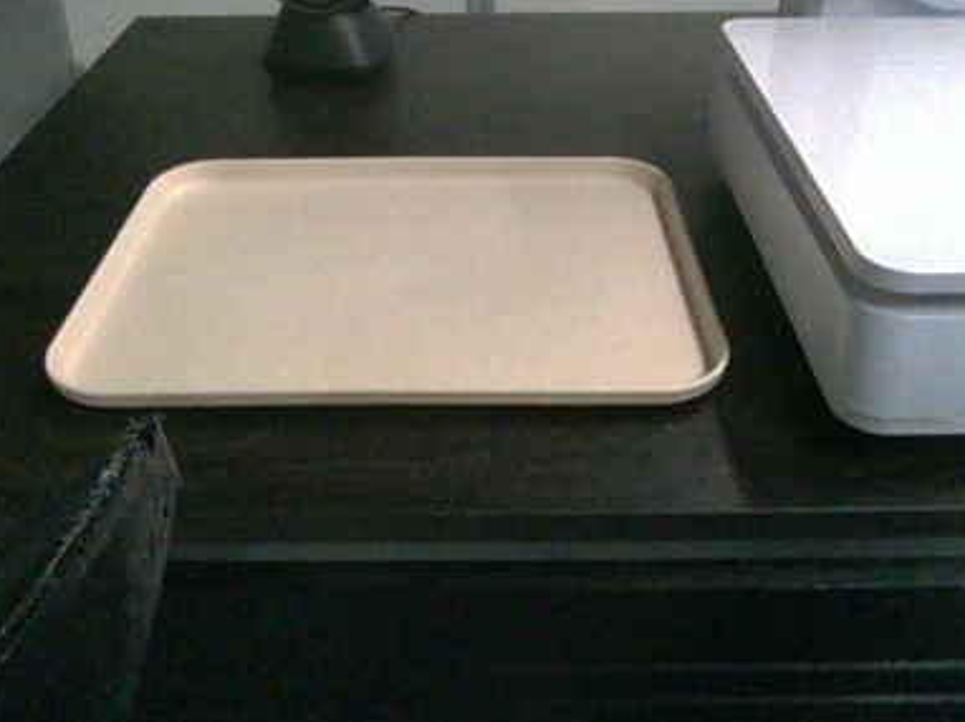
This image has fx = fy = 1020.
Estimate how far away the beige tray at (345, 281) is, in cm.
49.9
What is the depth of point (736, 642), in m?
0.400
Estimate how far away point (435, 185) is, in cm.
59.9
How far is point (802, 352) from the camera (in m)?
0.459
